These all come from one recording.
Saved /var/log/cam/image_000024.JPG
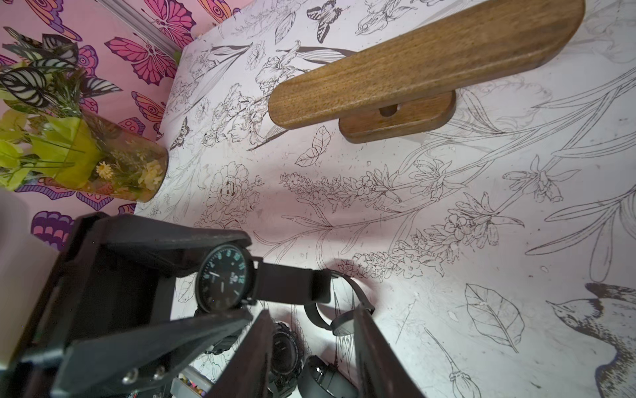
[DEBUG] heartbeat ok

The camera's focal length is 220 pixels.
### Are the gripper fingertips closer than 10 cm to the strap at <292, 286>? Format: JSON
{"value": true}

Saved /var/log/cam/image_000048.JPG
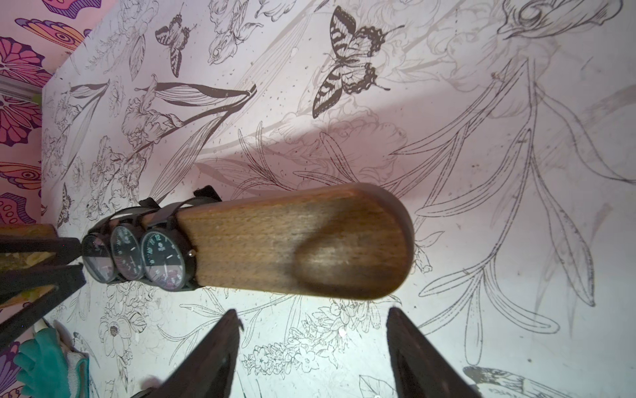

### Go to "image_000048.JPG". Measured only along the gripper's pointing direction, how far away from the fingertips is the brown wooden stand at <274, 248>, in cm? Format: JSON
{"value_cm": 2.8}

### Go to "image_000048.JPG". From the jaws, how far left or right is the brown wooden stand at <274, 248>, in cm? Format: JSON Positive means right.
{"right_cm": -2.0}

